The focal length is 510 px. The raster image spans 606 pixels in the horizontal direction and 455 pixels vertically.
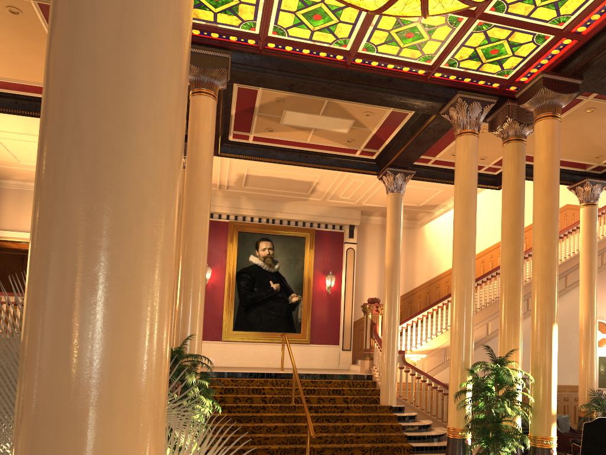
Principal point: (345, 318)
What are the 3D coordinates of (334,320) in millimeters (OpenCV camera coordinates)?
(-266, 28, 15475)

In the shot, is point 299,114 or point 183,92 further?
point 299,114

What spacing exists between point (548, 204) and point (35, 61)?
789 centimetres

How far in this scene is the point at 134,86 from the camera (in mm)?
1247

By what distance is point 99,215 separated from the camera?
1200 mm

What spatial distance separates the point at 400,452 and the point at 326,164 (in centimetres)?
613

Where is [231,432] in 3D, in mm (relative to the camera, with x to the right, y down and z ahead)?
(-1961, 2006, 9150)

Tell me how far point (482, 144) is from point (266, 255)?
23.4ft

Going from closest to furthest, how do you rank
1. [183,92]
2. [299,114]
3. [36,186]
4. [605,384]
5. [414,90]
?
[36,186], [183,92], [414,90], [299,114], [605,384]

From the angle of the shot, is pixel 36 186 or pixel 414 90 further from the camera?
pixel 414 90

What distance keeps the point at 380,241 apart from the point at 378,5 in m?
10.7

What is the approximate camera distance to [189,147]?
6.82m

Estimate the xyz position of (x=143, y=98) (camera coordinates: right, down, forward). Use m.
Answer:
(-0.50, -0.54, 1.26)

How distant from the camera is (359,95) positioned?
7.87 m

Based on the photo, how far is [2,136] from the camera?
426 inches

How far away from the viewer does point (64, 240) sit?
119 centimetres

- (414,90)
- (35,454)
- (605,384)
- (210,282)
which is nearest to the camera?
(35,454)

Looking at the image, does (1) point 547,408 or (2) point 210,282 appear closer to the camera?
(1) point 547,408

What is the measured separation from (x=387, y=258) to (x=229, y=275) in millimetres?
5687

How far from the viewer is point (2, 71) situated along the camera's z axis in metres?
8.04

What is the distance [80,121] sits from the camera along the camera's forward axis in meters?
1.21

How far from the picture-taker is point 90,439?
1.17 m

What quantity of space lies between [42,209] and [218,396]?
908 cm
